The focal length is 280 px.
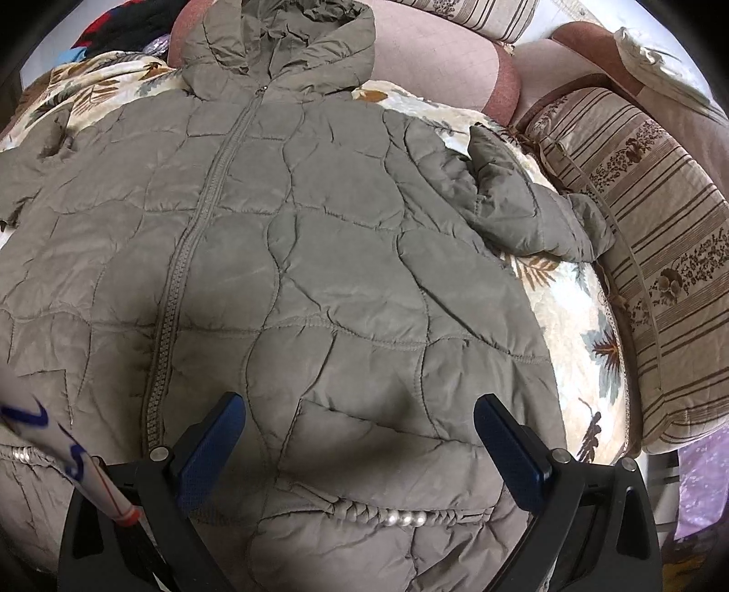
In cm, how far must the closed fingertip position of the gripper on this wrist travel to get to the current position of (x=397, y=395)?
2.5

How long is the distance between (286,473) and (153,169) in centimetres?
25.0

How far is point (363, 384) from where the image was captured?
0.465ft

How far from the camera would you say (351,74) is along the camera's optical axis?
0.27m

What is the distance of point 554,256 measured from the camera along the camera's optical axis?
1.076 feet

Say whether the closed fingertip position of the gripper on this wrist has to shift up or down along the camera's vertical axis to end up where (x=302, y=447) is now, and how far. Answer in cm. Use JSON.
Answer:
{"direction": "down", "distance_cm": 2.6}

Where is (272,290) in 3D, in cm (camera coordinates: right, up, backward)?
(-5.0, 1.4, -15.4)

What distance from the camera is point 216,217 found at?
0.17 m

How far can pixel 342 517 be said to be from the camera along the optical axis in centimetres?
11.0

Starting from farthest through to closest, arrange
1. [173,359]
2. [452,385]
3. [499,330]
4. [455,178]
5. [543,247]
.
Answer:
[455,178], [543,247], [499,330], [452,385], [173,359]

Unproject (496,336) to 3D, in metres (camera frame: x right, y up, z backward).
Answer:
(0.095, -0.015, -0.178)

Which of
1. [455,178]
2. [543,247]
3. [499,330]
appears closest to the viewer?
[499,330]

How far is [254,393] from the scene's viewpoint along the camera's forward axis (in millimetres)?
124

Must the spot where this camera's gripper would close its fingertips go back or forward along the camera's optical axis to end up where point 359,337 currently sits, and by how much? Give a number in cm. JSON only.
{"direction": "forward", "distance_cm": 2.6}

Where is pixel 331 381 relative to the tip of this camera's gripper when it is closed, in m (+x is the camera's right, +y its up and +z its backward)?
(-0.016, 0.002, -0.009)

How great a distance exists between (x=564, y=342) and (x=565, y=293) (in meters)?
0.08

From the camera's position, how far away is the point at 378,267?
186 millimetres

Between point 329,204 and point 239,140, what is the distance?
117mm

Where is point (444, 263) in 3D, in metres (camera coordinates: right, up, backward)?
(0.064, 0.038, -0.203)

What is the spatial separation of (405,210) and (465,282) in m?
0.08

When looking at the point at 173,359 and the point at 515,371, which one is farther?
the point at 515,371

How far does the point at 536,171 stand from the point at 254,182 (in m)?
0.52

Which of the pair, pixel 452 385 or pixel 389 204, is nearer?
pixel 452 385

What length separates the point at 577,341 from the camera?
0.860 feet

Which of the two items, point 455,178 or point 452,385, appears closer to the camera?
point 452,385

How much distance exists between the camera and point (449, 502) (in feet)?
0.42

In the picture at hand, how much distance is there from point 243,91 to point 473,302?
342 millimetres
